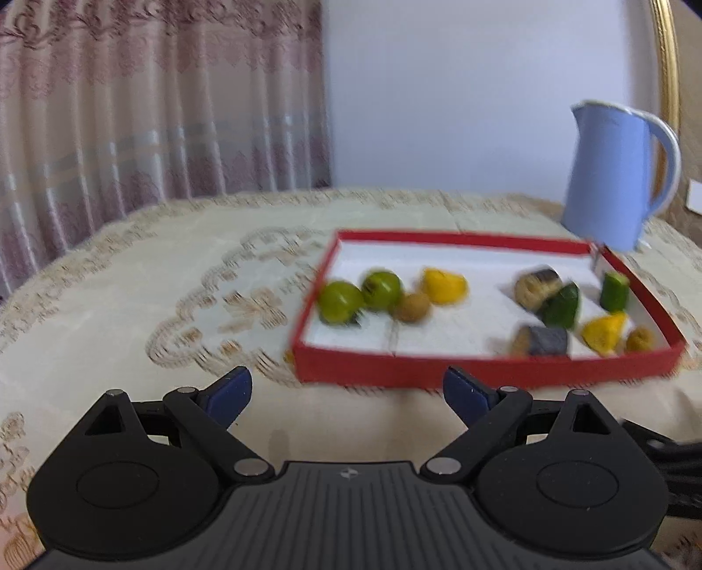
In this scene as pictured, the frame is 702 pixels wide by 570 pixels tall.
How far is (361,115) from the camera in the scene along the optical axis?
3.877 ft

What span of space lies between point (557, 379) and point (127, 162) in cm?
101.1

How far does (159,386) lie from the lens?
0.20 metres

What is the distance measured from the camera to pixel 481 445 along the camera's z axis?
66 mm

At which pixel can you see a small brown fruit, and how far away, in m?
(412, 307), 0.244 m

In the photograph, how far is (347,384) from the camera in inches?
7.90

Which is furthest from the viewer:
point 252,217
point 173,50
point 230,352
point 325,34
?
point 325,34

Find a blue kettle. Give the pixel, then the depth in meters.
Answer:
[614, 175], 0.353 meters

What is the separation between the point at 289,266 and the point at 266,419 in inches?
8.03

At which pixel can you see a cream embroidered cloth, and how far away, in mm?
(131, 307), 293 mm

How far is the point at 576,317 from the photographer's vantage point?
0.756 ft

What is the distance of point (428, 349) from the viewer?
9.07 inches

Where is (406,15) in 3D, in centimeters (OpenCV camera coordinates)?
(21.9, -103.7, 89.6)

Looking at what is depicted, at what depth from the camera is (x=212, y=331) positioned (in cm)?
25.9

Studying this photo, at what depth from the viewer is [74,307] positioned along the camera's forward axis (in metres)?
0.29

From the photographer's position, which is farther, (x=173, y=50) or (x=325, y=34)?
(x=325, y=34)

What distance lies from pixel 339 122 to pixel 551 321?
1.25m

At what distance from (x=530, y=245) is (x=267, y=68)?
112.5 centimetres

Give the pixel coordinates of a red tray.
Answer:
(438, 371)

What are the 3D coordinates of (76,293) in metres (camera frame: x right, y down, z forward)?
(-0.356, 0.003, 0.319)

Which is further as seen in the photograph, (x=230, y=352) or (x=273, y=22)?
(x=273, y=22)
